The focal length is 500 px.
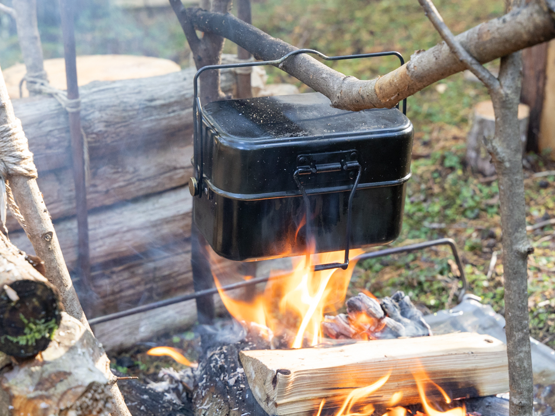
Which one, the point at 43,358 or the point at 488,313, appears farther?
the point at 488,313

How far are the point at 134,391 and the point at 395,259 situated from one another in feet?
8.13

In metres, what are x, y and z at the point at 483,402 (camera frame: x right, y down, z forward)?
(0.86, 0.82, 2.09)

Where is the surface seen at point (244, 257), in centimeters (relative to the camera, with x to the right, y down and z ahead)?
(-11, 16, 158)

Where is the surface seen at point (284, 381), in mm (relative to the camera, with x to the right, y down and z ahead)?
(24, 607, 1735)

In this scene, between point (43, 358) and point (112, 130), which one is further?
point (112, 130)

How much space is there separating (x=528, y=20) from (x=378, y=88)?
1.41ft

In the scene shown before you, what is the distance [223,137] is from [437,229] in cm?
332

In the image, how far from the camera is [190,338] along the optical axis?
3.47 metres

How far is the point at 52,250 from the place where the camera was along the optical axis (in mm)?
1656

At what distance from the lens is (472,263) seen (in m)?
3.94

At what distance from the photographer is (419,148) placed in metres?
5.39

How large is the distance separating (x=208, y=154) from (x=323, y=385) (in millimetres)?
931

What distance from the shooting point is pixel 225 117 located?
1620mm

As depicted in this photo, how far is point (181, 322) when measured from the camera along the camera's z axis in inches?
139

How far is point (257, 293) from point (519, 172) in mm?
2606

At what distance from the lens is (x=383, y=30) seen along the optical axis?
740 centimetres

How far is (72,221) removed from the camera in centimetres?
299

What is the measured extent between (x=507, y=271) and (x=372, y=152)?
1.75 feet

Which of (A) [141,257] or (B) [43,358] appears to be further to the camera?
(A) [141,257]

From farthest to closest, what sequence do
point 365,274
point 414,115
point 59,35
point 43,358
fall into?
point 59,35, point 414,115, point 365,274, point 43,358

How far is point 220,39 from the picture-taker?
2356 mm

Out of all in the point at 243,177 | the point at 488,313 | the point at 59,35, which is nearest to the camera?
the point at 243,177
